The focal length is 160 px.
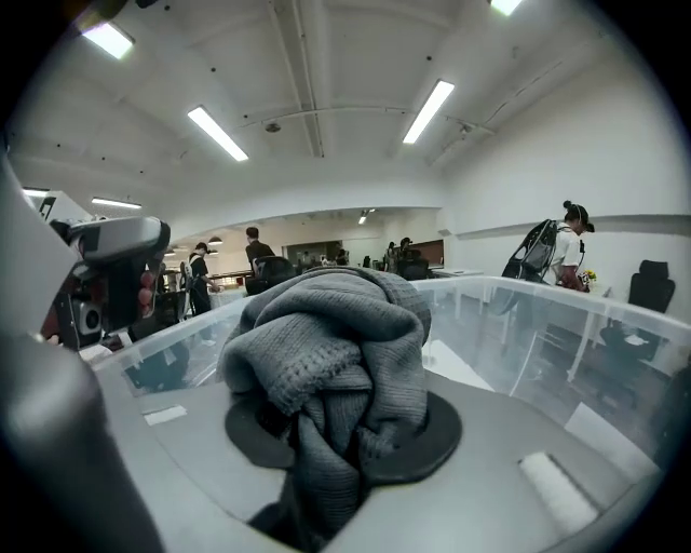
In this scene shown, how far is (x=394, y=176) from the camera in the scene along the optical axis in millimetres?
3053

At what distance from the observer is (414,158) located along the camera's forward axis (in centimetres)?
298.7

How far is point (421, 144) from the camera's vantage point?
2525 mm

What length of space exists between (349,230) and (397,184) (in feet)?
9.600

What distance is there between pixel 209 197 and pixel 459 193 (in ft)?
17.841

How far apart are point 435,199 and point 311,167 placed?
2752 millimetres

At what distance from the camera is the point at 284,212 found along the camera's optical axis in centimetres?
307.5

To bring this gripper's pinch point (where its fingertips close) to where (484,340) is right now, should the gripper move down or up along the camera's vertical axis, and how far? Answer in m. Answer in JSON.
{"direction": "down", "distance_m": 0.049}

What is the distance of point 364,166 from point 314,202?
1.294 metres

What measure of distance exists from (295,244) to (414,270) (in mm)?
4744

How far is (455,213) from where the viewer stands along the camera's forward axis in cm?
298.1

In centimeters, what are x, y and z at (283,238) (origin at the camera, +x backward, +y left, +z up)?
(-579.4, 232.2, 154.7)

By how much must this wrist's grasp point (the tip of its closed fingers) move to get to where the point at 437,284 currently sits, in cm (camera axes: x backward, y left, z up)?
(-13.3, -15.4, 4.5)

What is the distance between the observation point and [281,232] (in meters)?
5.756

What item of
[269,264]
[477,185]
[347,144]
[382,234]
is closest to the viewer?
[269,264]

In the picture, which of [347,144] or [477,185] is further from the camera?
[347,144]

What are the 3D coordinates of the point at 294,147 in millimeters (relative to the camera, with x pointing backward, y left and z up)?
(-2647, 1018, 2631)

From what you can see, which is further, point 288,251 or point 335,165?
point 288,251

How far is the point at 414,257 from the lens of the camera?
2386mm

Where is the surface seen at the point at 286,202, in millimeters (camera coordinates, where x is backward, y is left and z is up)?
(-3043, 1198, 1571)

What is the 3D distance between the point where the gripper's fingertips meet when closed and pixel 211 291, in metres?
3.010

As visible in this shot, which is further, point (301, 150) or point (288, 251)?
point (288, 251)

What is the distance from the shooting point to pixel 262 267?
894mm

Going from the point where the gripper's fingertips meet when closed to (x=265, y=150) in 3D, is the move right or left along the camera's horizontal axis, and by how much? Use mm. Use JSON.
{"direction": "left", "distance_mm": 1598}

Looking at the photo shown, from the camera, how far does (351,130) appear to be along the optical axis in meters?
2.276

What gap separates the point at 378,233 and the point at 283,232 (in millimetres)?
3558

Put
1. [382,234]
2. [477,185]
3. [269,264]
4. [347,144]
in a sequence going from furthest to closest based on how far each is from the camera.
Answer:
[382,234] > [347,144] > [477,185] > [269,264]
